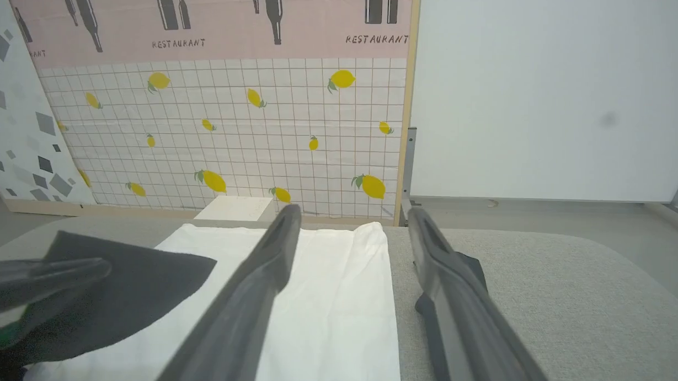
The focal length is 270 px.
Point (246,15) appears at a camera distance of 30 inches.
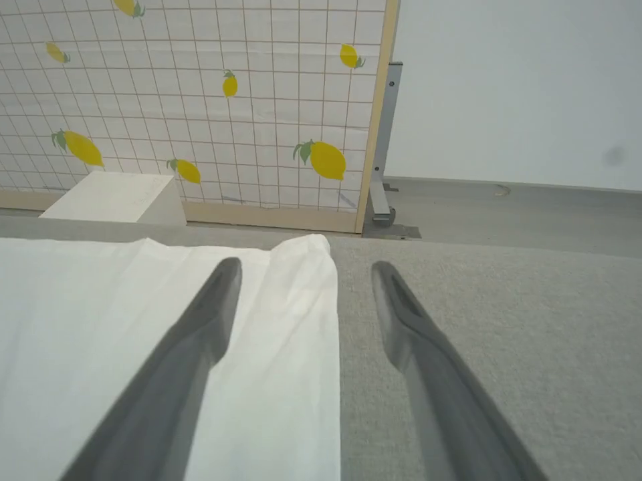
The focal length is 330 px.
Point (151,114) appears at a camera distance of 27 inches.
